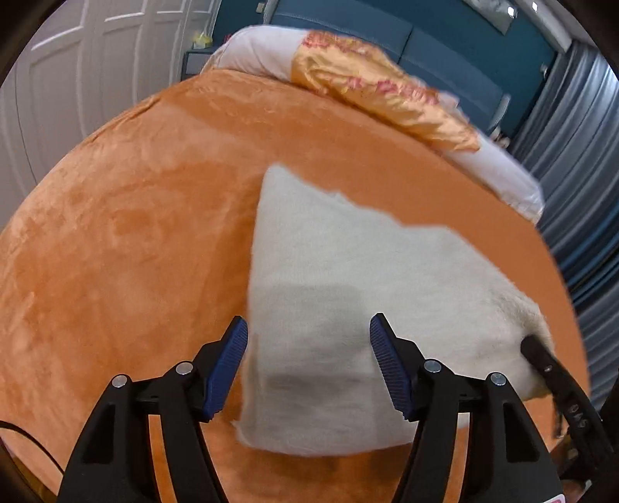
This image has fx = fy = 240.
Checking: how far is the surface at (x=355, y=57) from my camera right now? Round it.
60 cm

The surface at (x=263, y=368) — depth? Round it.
13 cm

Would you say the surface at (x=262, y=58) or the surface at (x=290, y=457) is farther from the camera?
the surface at (x=262, y=58)

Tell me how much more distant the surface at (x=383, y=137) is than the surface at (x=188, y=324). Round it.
42 cm

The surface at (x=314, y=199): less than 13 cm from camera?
no

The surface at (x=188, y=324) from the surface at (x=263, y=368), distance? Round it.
8 cm

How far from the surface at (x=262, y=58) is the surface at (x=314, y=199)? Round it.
77 cm

